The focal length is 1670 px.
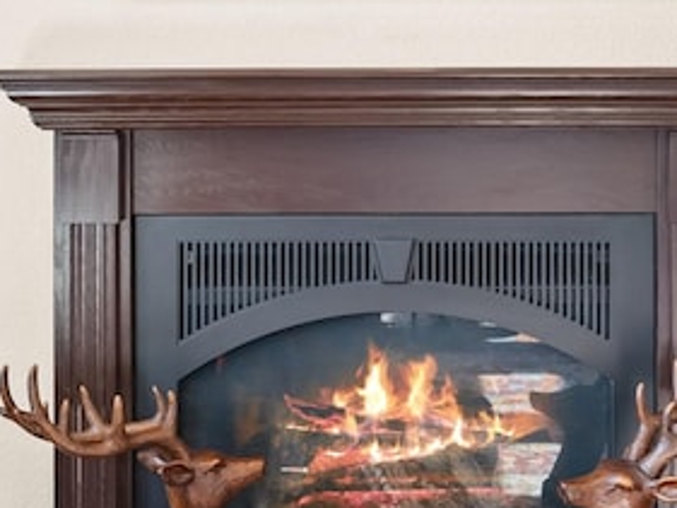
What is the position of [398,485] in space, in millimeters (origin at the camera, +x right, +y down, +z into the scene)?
(118, 455, 3266)

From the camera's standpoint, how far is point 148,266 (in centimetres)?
321

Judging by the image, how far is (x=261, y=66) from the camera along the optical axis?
3240mm

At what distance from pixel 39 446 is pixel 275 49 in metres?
0.90

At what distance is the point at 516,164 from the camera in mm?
3161

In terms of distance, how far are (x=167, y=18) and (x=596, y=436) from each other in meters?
1.16

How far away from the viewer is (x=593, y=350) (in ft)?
10.4

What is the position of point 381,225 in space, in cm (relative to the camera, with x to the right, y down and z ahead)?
(8, -5, 318)

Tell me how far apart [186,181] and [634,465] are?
1003mm

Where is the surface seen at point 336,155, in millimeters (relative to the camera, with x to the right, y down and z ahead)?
(-4, -186, 3173)

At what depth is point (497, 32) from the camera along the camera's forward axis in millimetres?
3217

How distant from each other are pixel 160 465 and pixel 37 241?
2.01ft

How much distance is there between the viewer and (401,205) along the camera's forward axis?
317 cm

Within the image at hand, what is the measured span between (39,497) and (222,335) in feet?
1.60

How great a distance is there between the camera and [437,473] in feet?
10.7

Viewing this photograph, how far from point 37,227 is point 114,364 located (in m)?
0.31

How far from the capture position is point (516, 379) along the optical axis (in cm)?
323

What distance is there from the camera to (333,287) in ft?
10.4
